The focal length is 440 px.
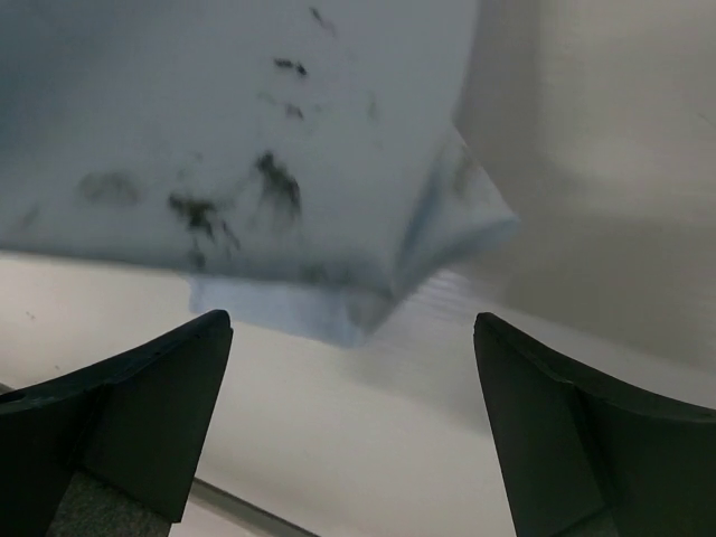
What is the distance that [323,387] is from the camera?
206 mm

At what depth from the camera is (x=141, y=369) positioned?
0.092 meters

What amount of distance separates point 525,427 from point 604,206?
0.237ft

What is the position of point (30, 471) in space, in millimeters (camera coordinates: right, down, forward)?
(-48, 30, 62)

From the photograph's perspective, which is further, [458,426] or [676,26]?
[458,426]

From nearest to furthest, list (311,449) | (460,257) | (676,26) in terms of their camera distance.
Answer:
(676,26) < (460,257) < (311,449)

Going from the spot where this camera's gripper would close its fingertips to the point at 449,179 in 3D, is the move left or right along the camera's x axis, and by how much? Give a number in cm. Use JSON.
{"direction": "right", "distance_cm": 3.2}

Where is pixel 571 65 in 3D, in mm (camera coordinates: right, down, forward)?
(57, -56, 122)

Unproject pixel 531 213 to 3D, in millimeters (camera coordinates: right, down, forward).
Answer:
(53, -17, 140)

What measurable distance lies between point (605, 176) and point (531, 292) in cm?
4.4

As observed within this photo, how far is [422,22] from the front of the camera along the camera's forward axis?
0.132 metres

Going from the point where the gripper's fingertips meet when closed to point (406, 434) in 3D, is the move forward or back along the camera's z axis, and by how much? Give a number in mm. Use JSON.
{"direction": "forward", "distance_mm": 46}

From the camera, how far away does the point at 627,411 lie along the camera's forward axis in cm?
6.7

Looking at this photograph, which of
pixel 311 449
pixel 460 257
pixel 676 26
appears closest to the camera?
pixel 676 26

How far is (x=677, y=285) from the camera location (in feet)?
0.429

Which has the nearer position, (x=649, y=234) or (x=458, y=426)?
(x=649, y=234)

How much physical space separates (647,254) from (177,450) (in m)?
0.143

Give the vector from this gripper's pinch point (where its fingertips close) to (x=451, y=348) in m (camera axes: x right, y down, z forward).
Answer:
(0.038, 0.013, 0.021)

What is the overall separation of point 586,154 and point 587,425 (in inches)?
3.39

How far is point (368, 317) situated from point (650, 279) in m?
0.098

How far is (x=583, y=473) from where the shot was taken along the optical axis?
7.4cm

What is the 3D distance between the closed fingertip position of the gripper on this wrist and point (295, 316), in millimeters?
49

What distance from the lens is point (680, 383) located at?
140 mm

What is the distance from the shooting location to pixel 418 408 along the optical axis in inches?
7.39

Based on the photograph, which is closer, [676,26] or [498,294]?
[676,26]

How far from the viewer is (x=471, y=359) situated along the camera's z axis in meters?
0.169

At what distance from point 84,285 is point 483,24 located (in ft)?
0.829
